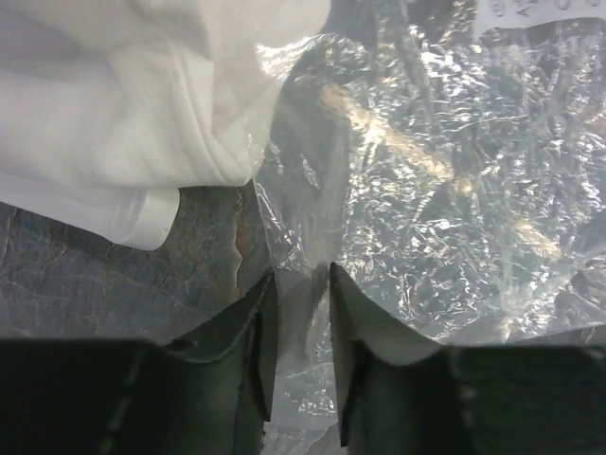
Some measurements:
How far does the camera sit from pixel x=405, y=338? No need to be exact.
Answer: ~8 centimeters
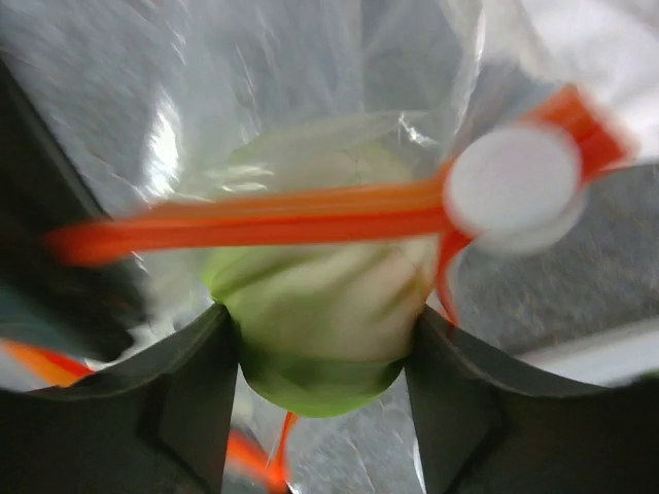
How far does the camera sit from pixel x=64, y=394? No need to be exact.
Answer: ~6 centimeters
